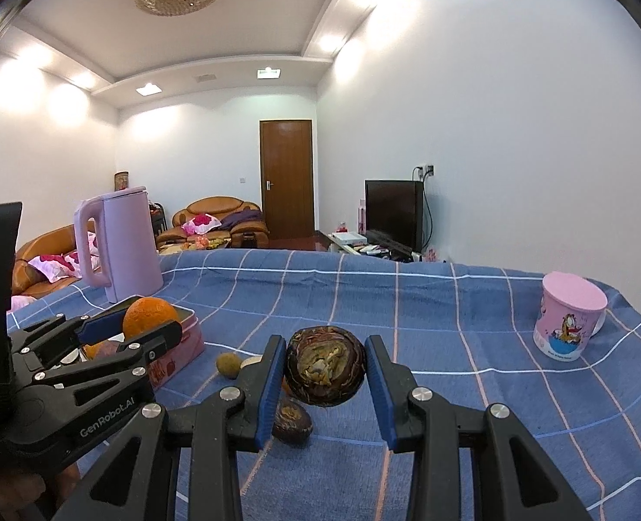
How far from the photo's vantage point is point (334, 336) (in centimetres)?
11.1

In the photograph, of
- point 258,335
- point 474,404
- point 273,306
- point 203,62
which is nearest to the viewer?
point 474,404

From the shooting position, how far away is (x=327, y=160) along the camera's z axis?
375.5cm

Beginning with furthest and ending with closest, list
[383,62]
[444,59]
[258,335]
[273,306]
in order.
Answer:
[383,62] > [444,59] > [273,306] > [258,335]

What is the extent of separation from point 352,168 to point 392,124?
0.98m

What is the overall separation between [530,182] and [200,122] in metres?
4.48

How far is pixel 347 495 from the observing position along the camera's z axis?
0.398 feet

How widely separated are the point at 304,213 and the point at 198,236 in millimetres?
2065

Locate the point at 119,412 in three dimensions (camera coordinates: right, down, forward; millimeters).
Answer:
(-83, 61, 72)

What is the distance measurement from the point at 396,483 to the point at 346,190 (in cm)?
316.5

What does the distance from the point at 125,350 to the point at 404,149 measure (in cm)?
204.8

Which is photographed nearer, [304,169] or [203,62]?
[203,62]

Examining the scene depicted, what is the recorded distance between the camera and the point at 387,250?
6.082ft

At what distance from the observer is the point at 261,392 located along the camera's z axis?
0.08 meters

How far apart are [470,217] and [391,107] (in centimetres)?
121.8

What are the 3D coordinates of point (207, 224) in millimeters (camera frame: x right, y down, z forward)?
(-1513, -496, 3352)

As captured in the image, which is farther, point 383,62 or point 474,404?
point 383,62

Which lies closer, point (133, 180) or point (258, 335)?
point (258, 335)

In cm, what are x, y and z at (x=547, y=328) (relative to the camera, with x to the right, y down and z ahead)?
(27.7, 7.9, 22.9)

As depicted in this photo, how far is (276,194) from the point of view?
433.7cm

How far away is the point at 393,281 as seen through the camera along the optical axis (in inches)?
14.91

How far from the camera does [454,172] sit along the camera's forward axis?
1.33m

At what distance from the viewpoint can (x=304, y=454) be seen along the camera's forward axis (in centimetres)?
15.8
